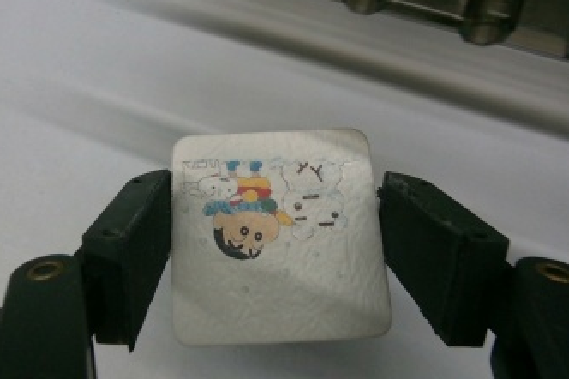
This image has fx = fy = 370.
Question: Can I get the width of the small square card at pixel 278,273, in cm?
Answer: 5.1

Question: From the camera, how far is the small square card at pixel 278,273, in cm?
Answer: 8.9

